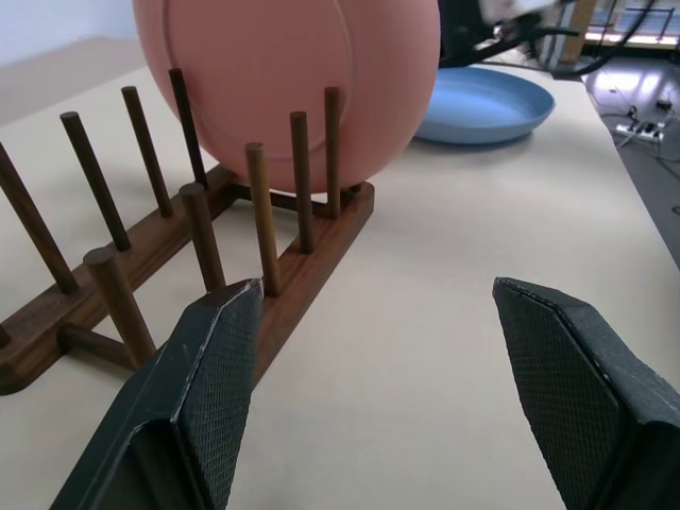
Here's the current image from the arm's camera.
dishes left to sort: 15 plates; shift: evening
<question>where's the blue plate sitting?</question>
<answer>it's on the table, behind and to the right of the pink plate.</answer>
<question>Give me the range from the camera to the rack at x=307, y=255. No need to be exact.</question>
<answer>Around 8 inches</answer>
<question>closer one? the spot at pixel x=527, y=16 / the spot at pixel x=179, y=273</question>
<answer>The spot at pixel x=179, y=273</answer>
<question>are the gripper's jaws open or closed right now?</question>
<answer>they're open, with a gap between them.</answer>
<question>Which is nearer to us in this shot, the pink plate at x=286, y=65 or the spot at pixel x=290, y=479?</question>
<answer>The spot at pixel x=290, y=479</answer>
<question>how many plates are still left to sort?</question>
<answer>15 plates</answer>
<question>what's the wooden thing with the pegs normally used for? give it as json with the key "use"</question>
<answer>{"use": "holding plates upright, for drying or storage"}</answer>
